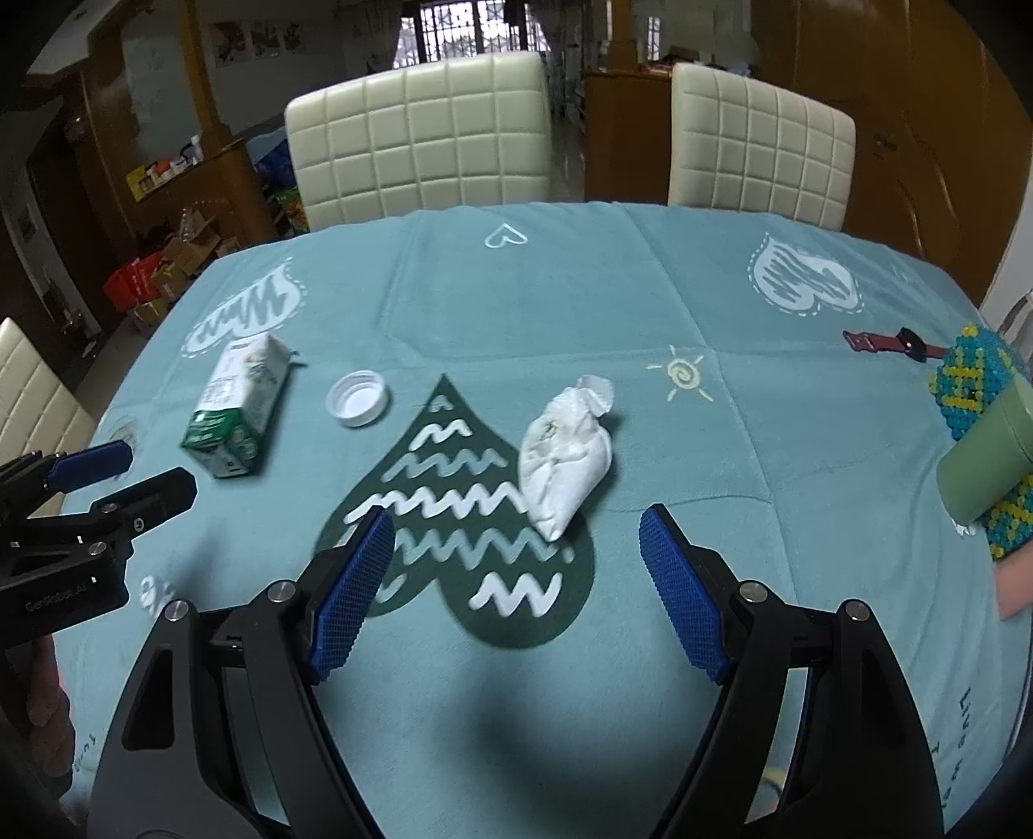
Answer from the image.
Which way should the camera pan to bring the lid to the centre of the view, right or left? Left.
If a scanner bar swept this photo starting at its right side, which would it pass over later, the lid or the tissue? The lid.
